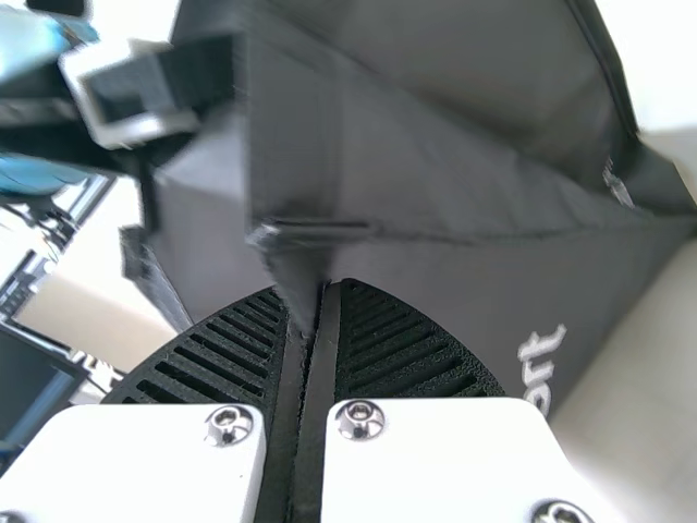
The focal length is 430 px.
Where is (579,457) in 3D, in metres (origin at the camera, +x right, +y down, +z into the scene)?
(0.180, 0.153, 0.330)

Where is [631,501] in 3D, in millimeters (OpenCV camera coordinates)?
(194, 166, 292)

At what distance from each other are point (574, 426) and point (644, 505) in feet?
0.23

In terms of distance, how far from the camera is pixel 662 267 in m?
0.36

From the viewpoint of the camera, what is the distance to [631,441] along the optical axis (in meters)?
0.31

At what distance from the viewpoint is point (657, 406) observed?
31.1cm

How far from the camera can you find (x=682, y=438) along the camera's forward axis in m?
0.29

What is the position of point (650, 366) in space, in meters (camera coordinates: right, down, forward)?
(0.235, 0.082, 0.330)

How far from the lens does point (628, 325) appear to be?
0.36 metres

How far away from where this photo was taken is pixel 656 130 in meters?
0.36

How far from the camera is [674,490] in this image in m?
0.28

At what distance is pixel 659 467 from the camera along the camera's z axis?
0.954ft

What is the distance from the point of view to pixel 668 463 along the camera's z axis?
0.29m
